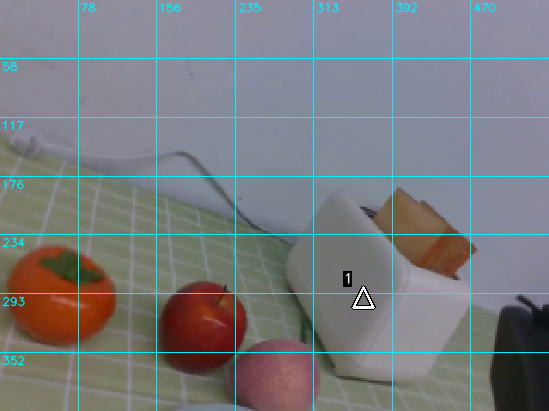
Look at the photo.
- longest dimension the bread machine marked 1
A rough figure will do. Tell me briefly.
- around 24 cm
